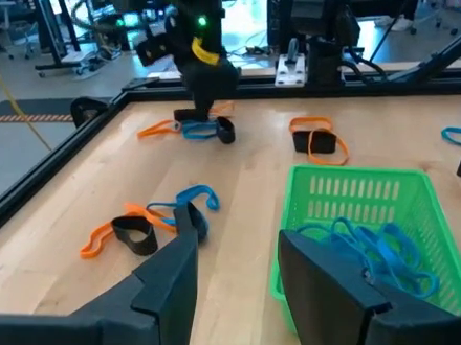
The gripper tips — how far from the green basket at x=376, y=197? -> Measured from the fingertips, the green basket is 9.5in away.
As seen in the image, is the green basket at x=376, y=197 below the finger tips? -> No.
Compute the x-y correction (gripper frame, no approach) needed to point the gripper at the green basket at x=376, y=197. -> To line the gripper up with the green basket at x=376, y=197 in its own frame, it should move 5.5in to the right and 2.1in down.
